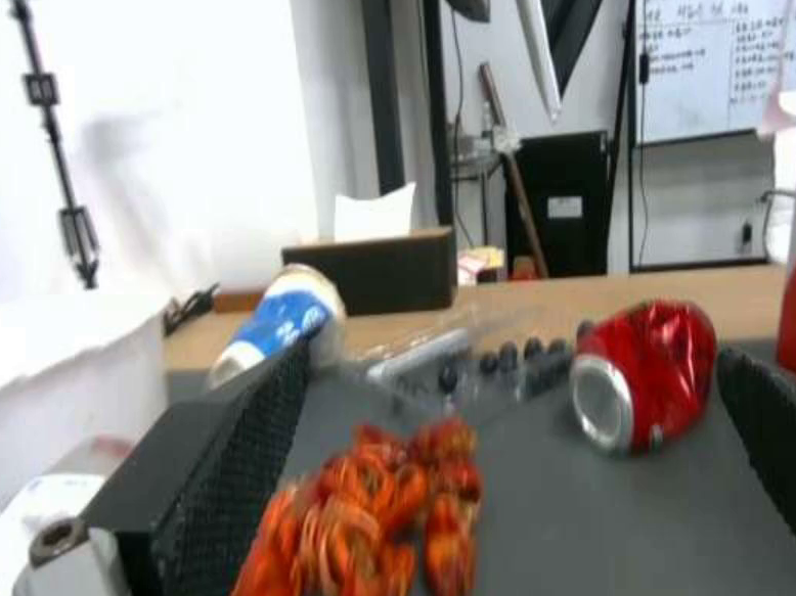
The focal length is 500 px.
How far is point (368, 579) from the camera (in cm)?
24.4
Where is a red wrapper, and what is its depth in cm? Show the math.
Location: (643, 364)
Opposite edges: (644, 304), (644, 448)
Apparent size = 448 - 304 = 144 px
True size ≈ 10.3 cm
Depth = focal length · true size / apparent size = 500 · 10.3 / 144 = 35.8 cm
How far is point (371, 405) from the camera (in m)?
0.449
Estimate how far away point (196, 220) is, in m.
0.785
